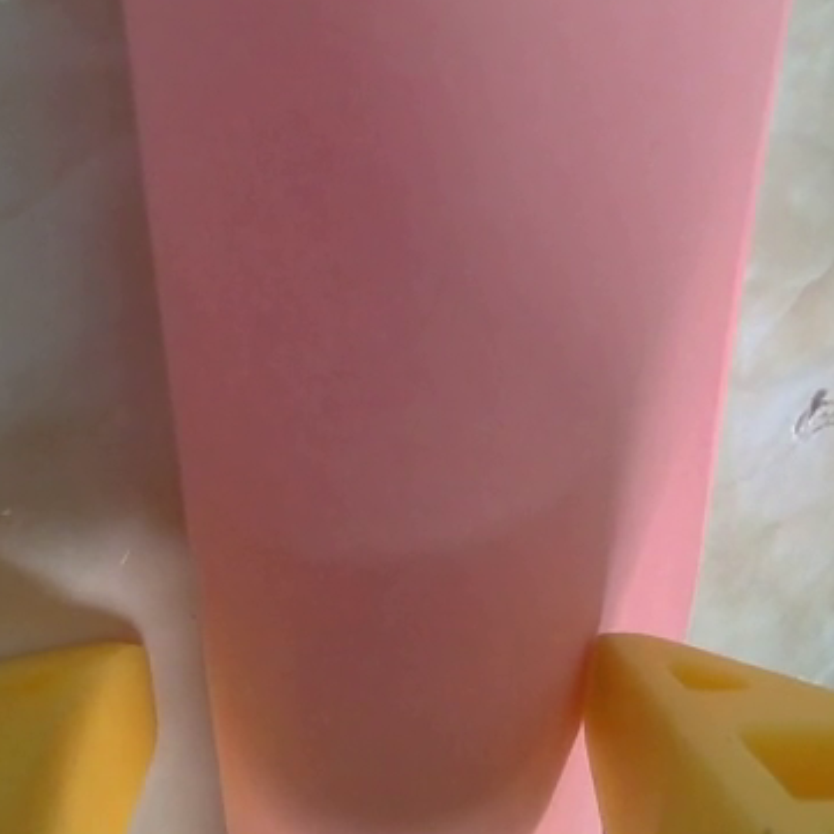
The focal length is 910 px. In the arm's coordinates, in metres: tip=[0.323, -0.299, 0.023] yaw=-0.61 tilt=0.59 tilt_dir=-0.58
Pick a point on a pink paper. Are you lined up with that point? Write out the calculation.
Pink paper: pixel (456, 21)
Going straight down, the gripper lands at: (360, 672)
Gap right in the picture ≈ 0.011 m
Gap up in the picture ≈ 0.063 m
Picture right, in the arm's axes = (cos(yaw), sin(yaw)) = (cos(-0.61), sin(-0.61)) = (0.820, -0.573)
Picture up, in the arm's axes = (-sin(yaw), cos(yaw)) = (0.573, 0.820)
Move = gap right × picture right + gap up × picture up = 0.011 × (0.820, -0.573) + 0.063 × (0.573, 0.820) = (0.045, 0.045) m
New position = tip + move = (0.323, -0.299) + (0.045, 0.045) = (0.368, -0.254) m
Distance to move = √(0.045² + 0.045²) = 0.064 m
Lined up (within 0.02 m)? 0.064 ≥ 0.02, so no
